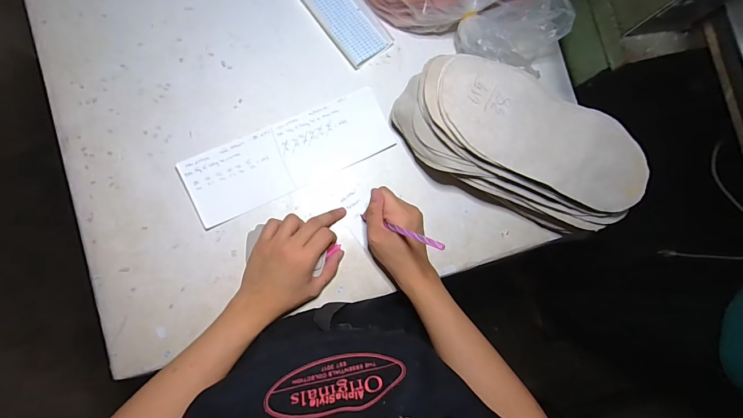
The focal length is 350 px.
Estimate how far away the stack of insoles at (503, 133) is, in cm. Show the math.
Edge pixels: (408, 80), (640, 200)
Real size: about 36.1 cm
Size in pixels = sqrt((640 - 408)^2 + (200 - 80)^2) = 261 px
Depth = focal length * real size / size in pixels = 350 * 36.1 / 261 = 48.4 cm
